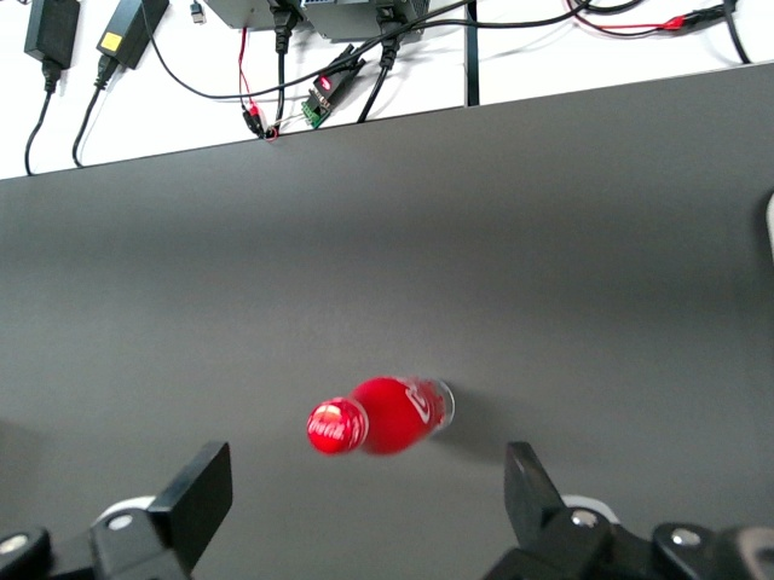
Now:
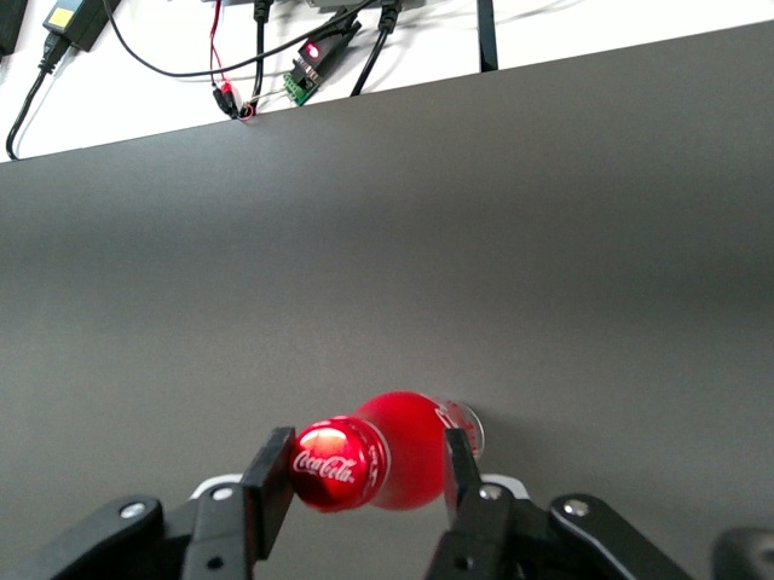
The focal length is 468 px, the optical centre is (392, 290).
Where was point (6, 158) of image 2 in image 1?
[73, 165]
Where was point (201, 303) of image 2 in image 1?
[239, 295]
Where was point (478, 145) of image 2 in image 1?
[460, 171]
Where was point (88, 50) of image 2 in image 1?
[134, 67]
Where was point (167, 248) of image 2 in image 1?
[210, 248]
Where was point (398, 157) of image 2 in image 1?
[395, 178]
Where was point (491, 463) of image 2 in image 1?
[458, 424]
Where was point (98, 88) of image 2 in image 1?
[145, 104]
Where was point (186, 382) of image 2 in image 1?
[230, 357]
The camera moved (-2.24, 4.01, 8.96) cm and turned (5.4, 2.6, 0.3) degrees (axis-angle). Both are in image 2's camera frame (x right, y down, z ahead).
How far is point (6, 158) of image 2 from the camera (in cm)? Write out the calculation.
Match in image 1: (73, 165)
Lens distortion: small
With the camera's turn undone = (73, 165) rotated by (-5.4, -2.6, -0.3) degrees = (47, 210)
Parallax in y = 210 - 158 = 52 px
Pixels from centre = 210 - 290 = -80 px
Depth = (focal length × move down - pixels from centre × move ahead) / parallax = (468 × 4.01 - (-80) × 8.96) / 52 = (1876.68 - (-716.8)) / 52 = 2593.48 / 52 = 49.9 cm
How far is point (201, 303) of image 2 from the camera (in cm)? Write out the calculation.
Match in image 1: (239, 295)
Lens distortion: small
With the camera's turn undone = (239, 295) rotated by (-5.4, -2.6, -0.3) degrees = (214, 341)
Parallax in y = 341 - 303 = 38 px
Pixels from centre = 341 - 290 = 51 px
Depth = (focal length × move down - pixels from centre × move ahead) / parallax = (468 × 4.01 - 51 × 8.96) / 38 = (1876.68 - 456.96) / 38 = 1419.72 / 38 = 37.4 cm
